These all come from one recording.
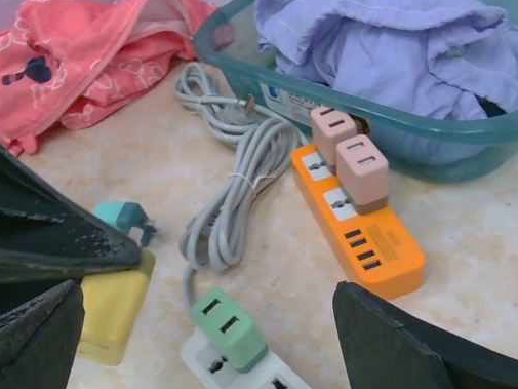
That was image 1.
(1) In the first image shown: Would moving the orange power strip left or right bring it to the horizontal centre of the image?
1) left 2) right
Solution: 1
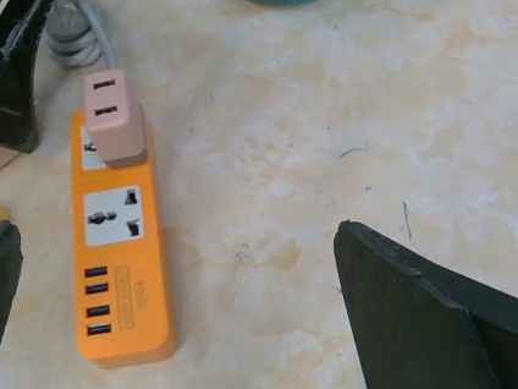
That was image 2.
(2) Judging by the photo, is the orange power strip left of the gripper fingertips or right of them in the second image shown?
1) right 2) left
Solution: 2
